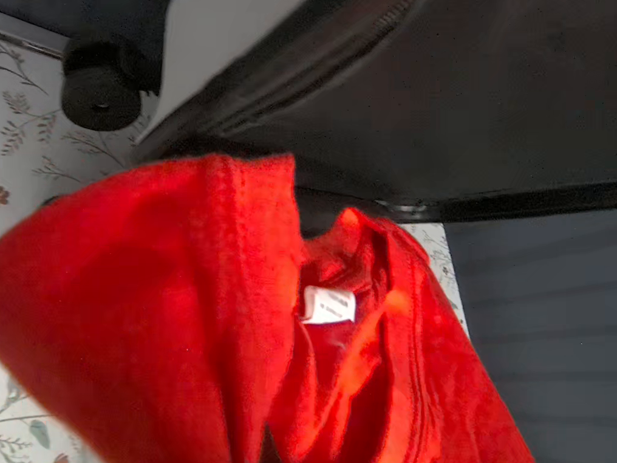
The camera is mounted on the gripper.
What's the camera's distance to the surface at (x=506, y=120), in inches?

10.7

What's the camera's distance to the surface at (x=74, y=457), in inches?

11.7

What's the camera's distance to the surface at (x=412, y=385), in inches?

9.8

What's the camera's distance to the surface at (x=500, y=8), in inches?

6.6

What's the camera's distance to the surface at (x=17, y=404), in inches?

10.8

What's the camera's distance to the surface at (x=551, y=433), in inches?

29.4

